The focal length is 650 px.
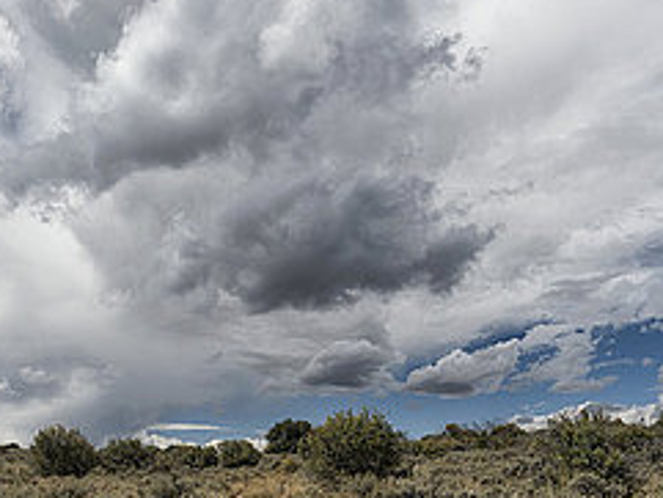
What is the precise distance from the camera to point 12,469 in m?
36.8

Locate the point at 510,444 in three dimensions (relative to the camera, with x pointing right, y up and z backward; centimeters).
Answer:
(1548, -1866, -6145)

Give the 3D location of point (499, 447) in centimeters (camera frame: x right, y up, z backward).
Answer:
(1408, -1835, -5948)

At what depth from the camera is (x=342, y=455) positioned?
3460cm

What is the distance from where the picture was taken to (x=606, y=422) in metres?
29.7

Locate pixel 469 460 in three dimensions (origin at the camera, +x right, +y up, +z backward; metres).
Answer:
(8.05, -13.74, -41.37)

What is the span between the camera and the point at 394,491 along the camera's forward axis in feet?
76.2

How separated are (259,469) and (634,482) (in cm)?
3641

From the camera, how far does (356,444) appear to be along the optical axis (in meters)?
34.5

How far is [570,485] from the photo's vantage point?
23749 millimetres

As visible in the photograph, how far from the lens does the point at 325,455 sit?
116 feet

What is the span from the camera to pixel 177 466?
4870 centimetres

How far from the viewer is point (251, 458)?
65.1 metres
